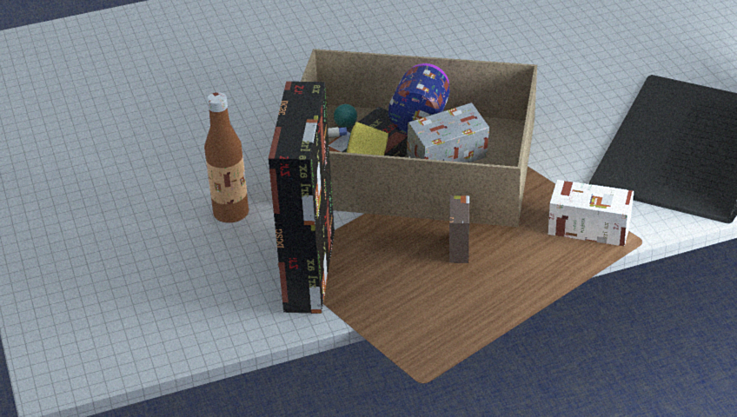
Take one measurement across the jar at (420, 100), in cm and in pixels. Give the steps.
Real size ≈ 8.3 cm
Endpoints: (397, 88), (442, 111)
Apparent size = √((442 - 397)² + (111 - 88)²) = 51 px
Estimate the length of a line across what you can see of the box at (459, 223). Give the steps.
Real size ≈ 10.5 cm
Endpoints: (459, 196), (459, 262)
Apparent size = 262 - 196 = 66 px
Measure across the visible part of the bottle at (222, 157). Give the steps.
Real size ≈ 5.7 cm
Endpoints: (206, 159), (242, 155)
Apparent size = √((242 - 206)² + (159 - 155)²) = 36 px
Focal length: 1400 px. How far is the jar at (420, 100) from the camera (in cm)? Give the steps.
Distance = focal length × real size / apparent size = 1400 × 8.3 / 51 = 227.8 cm
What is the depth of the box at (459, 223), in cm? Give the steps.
Distance = focal length × real size / apparent size = 1400 × 10.5 / 66 = 222.7 cm
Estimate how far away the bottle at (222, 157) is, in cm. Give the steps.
Distance = focal length × real size / apparent size = 1400 × 5.7 / 36 = 221.7 cm
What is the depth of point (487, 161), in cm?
242.4
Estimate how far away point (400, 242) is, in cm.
226.9
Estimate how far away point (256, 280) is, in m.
2.211
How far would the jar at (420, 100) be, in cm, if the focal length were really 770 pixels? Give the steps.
Distance = focal length × real size / apparent size = 770 × 8.3 / 51 = 125.3 cm
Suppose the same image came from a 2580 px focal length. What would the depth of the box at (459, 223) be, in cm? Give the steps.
Distance = focal length × real size / apparent size = 2580 × 10.5 / 66 = 410.5 cm
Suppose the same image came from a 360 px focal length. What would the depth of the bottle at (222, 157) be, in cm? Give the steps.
Distance = focal length × real size / apparent size = 360 × 5.7 / 36 = 57.0 cm
